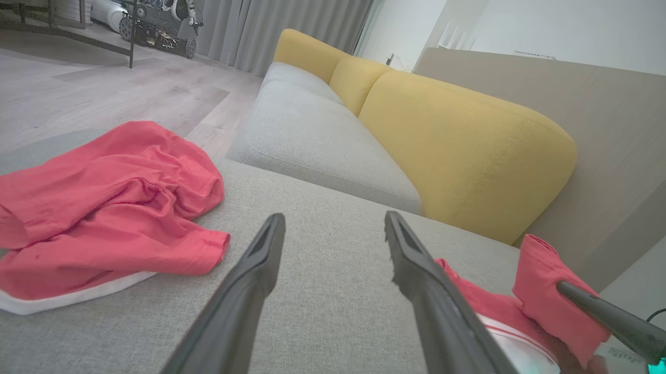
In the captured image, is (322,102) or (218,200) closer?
(218,200)

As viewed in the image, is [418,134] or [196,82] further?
[196,82]

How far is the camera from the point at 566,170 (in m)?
0.676

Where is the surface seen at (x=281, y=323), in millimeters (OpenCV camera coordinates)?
(-43, 104, 209)

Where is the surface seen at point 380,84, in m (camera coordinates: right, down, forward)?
(0.266, -0.645, 1.425)

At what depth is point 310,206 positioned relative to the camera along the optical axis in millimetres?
378

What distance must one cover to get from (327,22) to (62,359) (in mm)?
3798

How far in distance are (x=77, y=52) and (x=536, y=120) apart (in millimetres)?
2482

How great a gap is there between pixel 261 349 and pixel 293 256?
0.101 m

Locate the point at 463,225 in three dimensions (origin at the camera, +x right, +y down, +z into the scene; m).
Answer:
(0.378, 0.077, 0.729)

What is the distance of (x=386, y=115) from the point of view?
124.2cm

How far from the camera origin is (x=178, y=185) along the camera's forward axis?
0.238 meters

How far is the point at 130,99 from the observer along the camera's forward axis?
4.233ft

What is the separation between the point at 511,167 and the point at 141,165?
75.8cm

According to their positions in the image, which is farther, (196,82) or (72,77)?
(196,82)

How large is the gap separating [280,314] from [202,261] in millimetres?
80

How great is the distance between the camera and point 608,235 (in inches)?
24.29

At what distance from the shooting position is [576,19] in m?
1.053

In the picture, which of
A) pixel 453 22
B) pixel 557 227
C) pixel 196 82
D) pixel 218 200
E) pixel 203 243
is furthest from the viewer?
pixel 196 82

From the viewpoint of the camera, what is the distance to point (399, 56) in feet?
6.582

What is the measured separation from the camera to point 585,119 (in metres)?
0.729

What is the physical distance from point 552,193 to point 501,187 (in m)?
0.186

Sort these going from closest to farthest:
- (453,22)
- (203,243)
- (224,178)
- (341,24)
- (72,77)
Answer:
(203,243) < (224,178) < (72,77) < (453,22) < (341,24)
